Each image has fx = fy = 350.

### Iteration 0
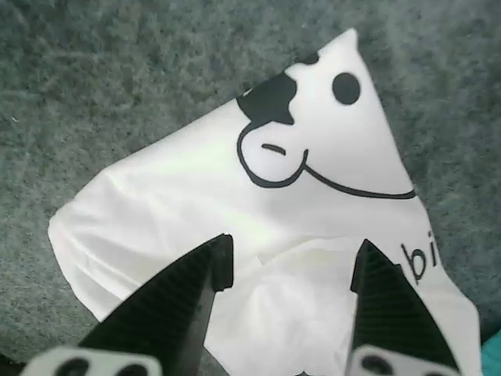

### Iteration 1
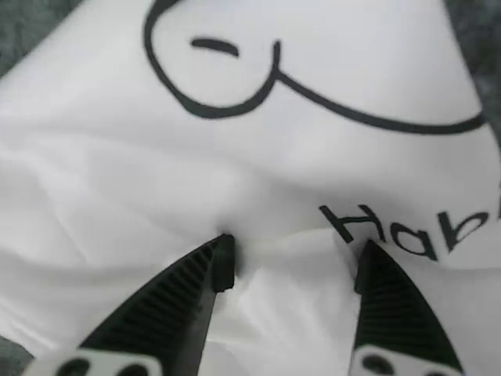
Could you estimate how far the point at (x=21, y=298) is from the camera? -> 15.0 cm.
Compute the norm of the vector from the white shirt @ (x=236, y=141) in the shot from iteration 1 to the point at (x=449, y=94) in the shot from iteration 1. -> 6.0 cm.
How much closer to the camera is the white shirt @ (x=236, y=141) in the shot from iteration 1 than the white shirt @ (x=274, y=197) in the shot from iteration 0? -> 5.0 cm.
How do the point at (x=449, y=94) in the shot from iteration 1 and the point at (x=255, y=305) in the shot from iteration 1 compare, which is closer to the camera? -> The point at (x=449, y=94) in the shot from iteration 1.
